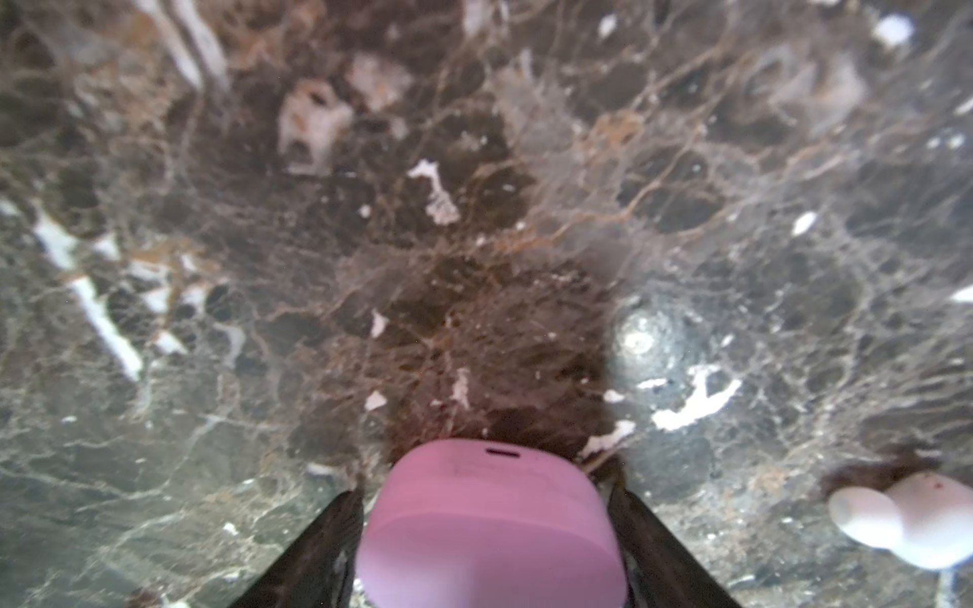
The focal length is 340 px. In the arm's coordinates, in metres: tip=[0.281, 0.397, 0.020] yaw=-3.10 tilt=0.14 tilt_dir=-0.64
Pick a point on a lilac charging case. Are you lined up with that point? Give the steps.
Lilac charging case: pixel (488, 530)
Spot straight below the gripper: (480, 497)
Offset right in the image ~ 0.005 m
Offset up in the image ~ 0.020 m (measured in the arm's xy plane; from this camera angle, the point appears below the landing spot)
Image right, in the arm's axes = (cos(yaw), sin(yaw)) = (cos(-3.10), sin(-3.10)) = (-0.999, -0.042)
Image up, in the arm's axes = (-sin(yaw), cos(yaw)) = (0.042, -0.999)
Move = offset right * image right + offset up * image up = 0.005 * (-0.999, -0.042) + 0.020 * (0.042, -0.999) = (-0.004, -0.020) m
Target = tip + move = (0.281, 0.397) + (-0.004, -0.020) = (0.277, 0.377) m
Distance to move = sqrt((-0.004)**2 + (-0.020)**2) = 0.02040 m
Lined up (within 0.02 m)? 0.02040 >= 0.02, so no
